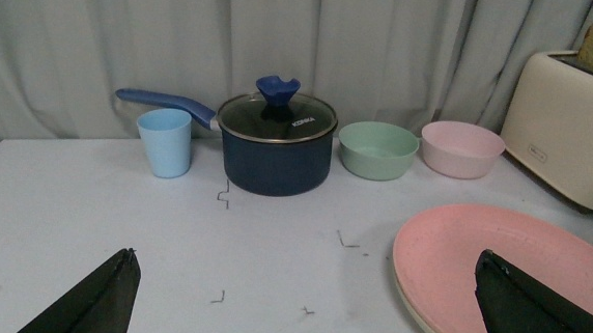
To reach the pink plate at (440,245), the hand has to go right.
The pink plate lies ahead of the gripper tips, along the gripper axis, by 28.5 cm.
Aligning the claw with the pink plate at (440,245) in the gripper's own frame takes 19.7 cm right and 24.5 cm down.
